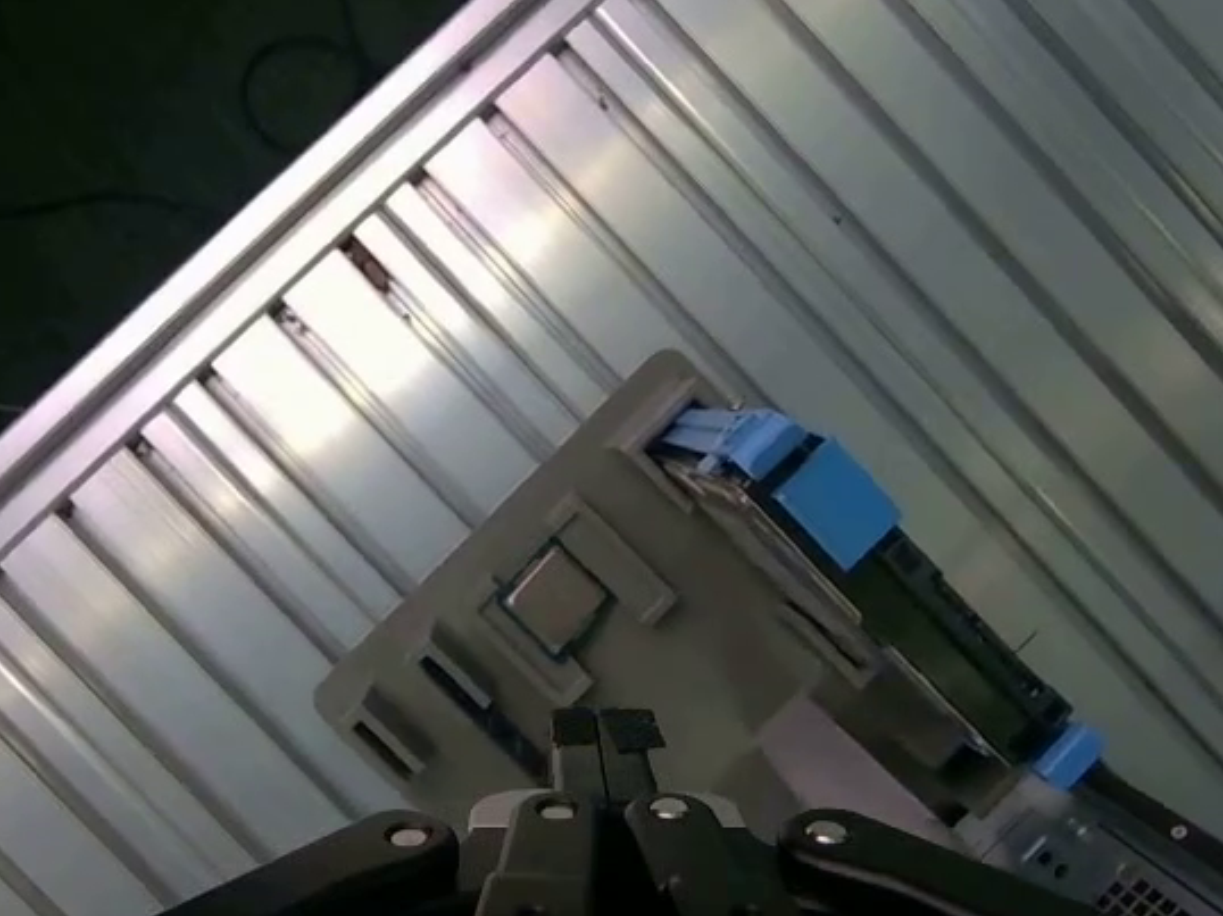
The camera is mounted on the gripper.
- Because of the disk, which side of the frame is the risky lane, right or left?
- Right
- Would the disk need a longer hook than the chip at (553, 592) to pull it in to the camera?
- No
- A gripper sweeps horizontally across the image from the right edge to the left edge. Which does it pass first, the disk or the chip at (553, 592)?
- The disk
